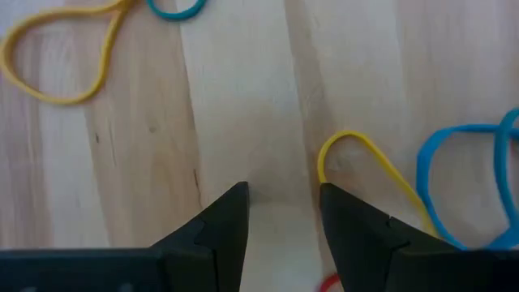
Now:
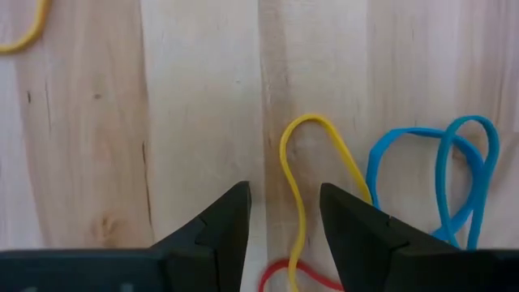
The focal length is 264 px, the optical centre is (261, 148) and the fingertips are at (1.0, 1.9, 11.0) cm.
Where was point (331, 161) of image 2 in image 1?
[372, 169]
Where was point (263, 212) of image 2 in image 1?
[314, 227]
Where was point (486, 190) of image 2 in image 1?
out of view
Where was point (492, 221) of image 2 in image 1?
out of view
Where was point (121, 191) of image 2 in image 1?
[178, 211]
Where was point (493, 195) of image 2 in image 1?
out of view
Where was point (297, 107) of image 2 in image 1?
[336, 119]
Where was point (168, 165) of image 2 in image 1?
[218, 186]
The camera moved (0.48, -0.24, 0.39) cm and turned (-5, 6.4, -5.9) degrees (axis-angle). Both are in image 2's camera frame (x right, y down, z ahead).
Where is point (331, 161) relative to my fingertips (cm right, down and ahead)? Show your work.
In image 1: (372, 169)
Lens distortion: small
Without the rotation = (372, 169) rotated by (5, -6.4, 5.9) degrees = (337, 155)
Disparity in x = 337 - 331 = 6 px, too small to triangulate
Depth ≈ 9.9 cm
Right of the camera = (x - centre x) · depth / focal length = (331 - 261) · 9.9 / 264 = 2.6 cm
Down from the camera = (y - centre y) · depth / focal length = (161 - 148) · 9.9 / 264 = 0.5 cm
From the fingertips = (right, down, depth) - fingertips = (2.6, 0.5, 9.9) - (1.0, 1.9, 11.0) = (1.6, -1.4, -1.1) cm
Between the fingers? maybe
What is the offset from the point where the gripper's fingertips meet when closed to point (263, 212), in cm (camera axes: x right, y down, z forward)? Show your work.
In image 1: (314, 227)
Lens distortion: small
Without the rotation = (314, 227) rotated by (5, -6.4, 5.9) degrees = (276, 205)
Disparity in x = 276 - 263 = 13 px
Pixels from centre = 276 - 261 = 15 px
Depth = (focal length · move right - pixels from centre · move ahead) / disparity = (264 · 0.48 - 15 · 0.39) / 13 = (126.72 - 5.85) / 13 = 120.87 / 13 = 9.3 cm
Right of the camera = (x - centre x) · depth / focal length = (263 - 261) · 9.3 / 264 = 0.1 cm
Down from the camera = (y - centre y) · depth / focal length = (212 - 148) · 9.3 / 264 = 2.3 cm
From the fingertips = (right, down, depth) - fingertips = (0.1, 2.3, 9.3) - (1.0, 1.9, 11.0) = (-0.9, 0.4, -1.7) cm
Between the fingers? yes
